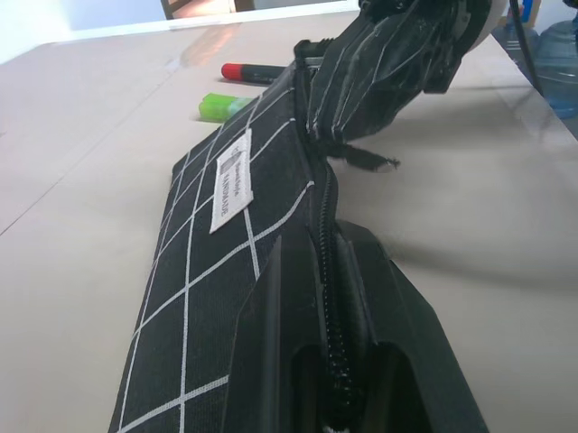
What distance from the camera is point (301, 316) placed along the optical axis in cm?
6.1

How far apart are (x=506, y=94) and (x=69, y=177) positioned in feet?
1.301

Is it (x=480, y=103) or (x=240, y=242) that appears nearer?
(x=240, y=242)

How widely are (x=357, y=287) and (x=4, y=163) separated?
1.410 feet

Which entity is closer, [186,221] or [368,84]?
[368,84]

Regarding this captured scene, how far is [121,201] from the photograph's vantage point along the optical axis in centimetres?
28.0

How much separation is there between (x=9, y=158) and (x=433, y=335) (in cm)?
44.9

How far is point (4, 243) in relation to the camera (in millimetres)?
264

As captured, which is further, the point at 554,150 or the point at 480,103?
the point at 480,103

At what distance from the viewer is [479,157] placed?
249mm

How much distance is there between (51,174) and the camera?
1.082 feet

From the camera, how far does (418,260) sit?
0.191 metres

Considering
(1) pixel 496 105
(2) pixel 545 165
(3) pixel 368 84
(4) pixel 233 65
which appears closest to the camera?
(3) pixel 368 84

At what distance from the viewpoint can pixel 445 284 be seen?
0.178m

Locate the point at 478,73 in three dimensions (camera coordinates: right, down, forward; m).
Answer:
(0.185, -0.141, 0.349)

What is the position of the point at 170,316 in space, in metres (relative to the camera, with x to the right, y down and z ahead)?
(-0.050, 0.042, 0.149)

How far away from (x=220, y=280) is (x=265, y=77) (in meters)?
0.303

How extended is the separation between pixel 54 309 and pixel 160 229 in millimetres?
76

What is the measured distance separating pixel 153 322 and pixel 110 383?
0.038 m

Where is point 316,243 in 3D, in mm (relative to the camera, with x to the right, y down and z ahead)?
(6, 6, 85)

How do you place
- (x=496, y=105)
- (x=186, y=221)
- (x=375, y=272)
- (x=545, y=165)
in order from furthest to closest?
(x=496, y=105) → (x=545, y=165) → (x=186, y=221) → (x=375, y=272)

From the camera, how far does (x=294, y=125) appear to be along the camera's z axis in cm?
13.3

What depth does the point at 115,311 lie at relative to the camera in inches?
7.88
